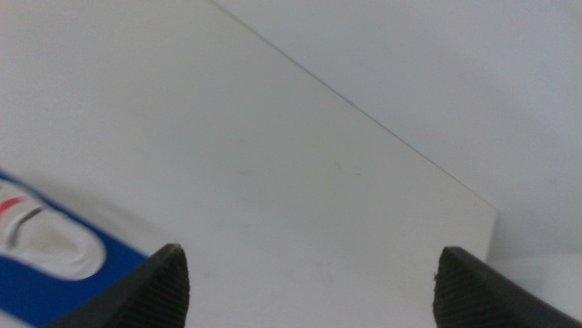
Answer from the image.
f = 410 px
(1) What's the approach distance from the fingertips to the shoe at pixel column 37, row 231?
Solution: ~21.8 cm
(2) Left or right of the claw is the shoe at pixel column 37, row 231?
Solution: left
